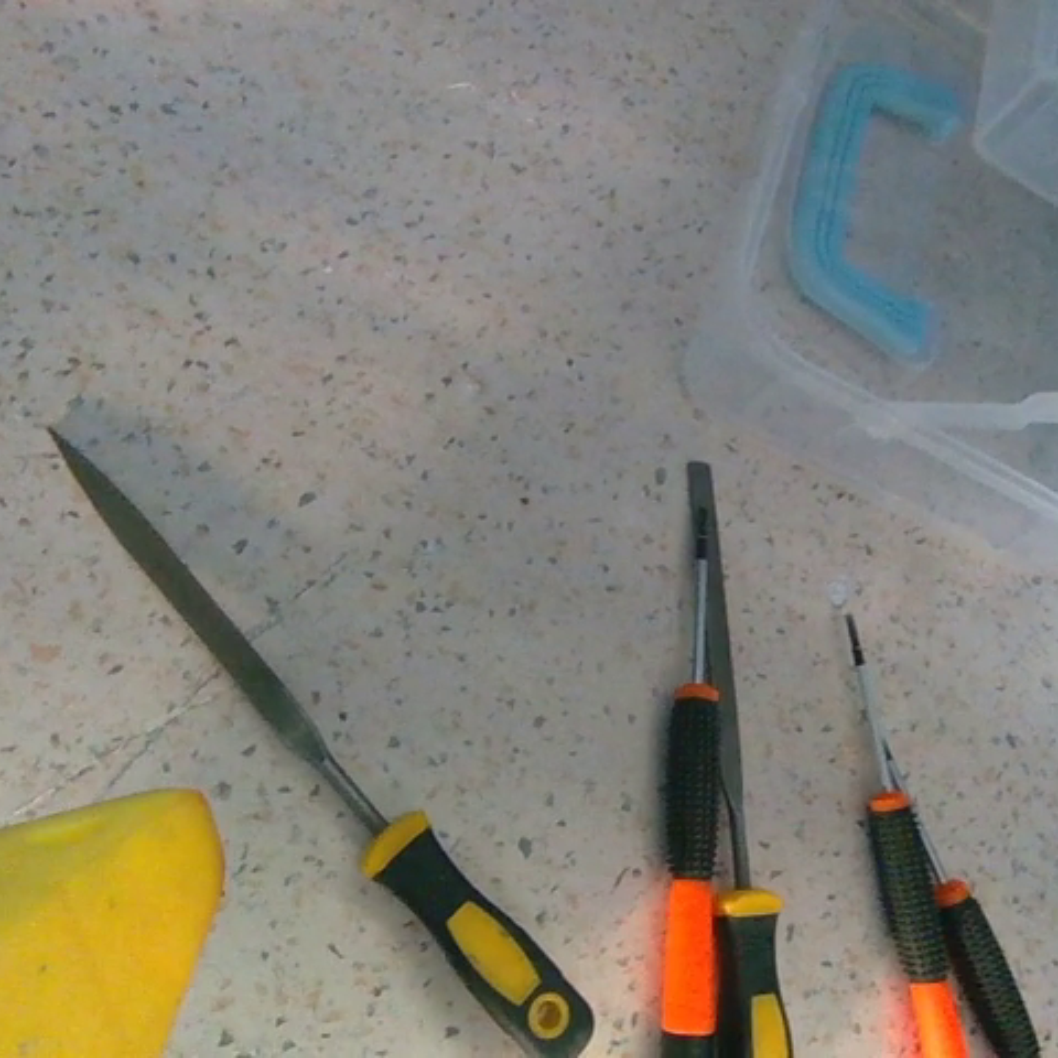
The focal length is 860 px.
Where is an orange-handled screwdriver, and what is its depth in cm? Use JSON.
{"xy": [691, 783], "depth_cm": 20.8}
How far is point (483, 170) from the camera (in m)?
0.256
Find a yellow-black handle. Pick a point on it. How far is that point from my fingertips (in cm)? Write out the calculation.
Where the fingertips would meet: at (642, 843), depth ≈ 9.3 cm
Yellow-black handle: at (510, 975), depth ≈ 17.3 cm
Forward = object depth - fingertip depth = 17.3 - 9.3 = 8.0 cm
Right of the fingertips ≈ -2.6 cm
Down from the fingertips ≈ 5.6 cm
Straight-line distance = √(forward² + right² + down²) = √(8.0² + (-2.6)² + 5.6²) = 10.1 cm
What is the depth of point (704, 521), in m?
0.240
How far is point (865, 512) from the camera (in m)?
0.270
